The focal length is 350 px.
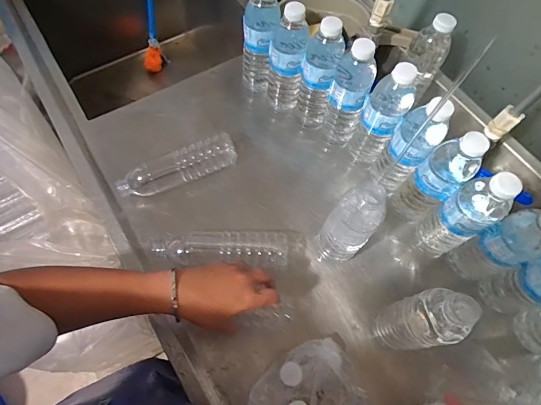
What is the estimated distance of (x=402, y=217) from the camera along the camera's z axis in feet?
2.060

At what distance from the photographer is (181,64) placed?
1.242 metres

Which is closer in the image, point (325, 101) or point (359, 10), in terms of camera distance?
point (325, 101)

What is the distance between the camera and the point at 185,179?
60.3 cm

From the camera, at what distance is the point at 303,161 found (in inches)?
29.84

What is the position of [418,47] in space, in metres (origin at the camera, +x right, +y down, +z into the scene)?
(0.236, -0.248, 0.574)

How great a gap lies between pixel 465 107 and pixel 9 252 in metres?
0.834

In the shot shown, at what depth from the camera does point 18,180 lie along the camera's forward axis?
2.623 feet

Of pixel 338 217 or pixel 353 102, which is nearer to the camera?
pixel 338 217

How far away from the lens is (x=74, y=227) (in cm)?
74.2

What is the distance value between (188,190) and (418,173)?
0.381 metres

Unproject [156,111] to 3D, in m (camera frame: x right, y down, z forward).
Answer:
(-0.222, -0.177, 0.672)

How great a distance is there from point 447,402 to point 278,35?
1.880ft

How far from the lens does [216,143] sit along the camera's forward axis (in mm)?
626

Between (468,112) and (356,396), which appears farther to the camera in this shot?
(468,112)

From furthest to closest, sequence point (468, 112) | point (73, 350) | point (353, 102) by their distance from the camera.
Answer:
point (73, 350) → point (468, 112) → point (353, 102)

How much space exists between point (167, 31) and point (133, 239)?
0.939 m

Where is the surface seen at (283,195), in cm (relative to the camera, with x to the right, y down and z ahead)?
(2.5, -1.4, 67.8)

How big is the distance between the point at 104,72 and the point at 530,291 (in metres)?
1.277

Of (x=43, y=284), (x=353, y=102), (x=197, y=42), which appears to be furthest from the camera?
(x=197, y=42)

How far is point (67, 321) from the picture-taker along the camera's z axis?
0.377 meters

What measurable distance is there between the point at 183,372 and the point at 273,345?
0.436 ft

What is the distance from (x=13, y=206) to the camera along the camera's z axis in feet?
2.601
